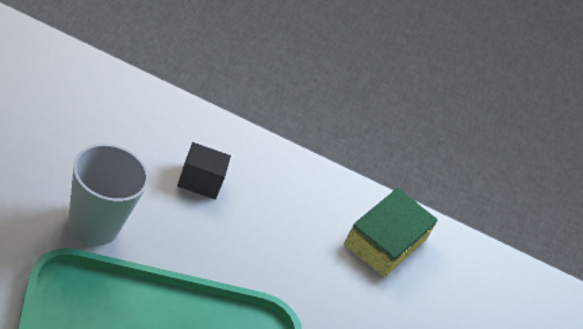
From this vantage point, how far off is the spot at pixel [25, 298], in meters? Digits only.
1.28
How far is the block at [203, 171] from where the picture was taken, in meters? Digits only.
1.44
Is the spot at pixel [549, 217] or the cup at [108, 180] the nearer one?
cup at [108, 180]
